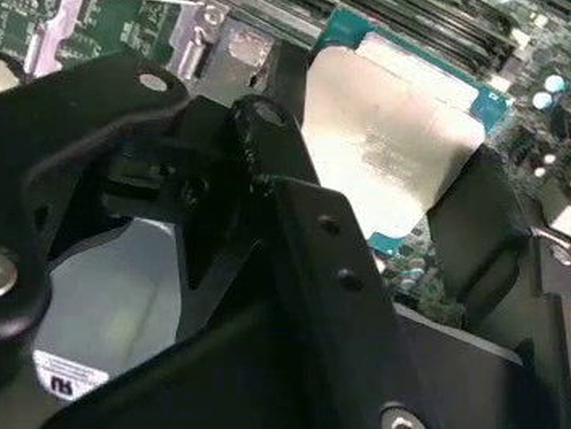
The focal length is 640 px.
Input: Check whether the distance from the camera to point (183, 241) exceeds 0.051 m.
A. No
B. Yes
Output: B. Yes
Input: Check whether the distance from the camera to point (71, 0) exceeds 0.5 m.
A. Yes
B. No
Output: B. No
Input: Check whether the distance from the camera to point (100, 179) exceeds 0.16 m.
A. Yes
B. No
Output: B. No
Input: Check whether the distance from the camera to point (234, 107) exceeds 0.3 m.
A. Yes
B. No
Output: B. No
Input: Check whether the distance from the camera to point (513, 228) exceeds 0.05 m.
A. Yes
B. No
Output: A. Yes
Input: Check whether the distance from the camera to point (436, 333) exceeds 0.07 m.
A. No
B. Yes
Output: B. Yes
